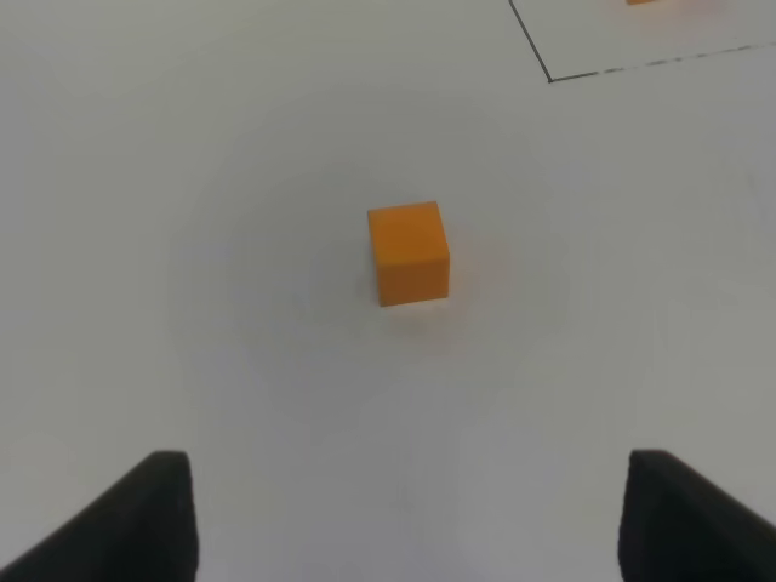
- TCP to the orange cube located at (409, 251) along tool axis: 10 inches.
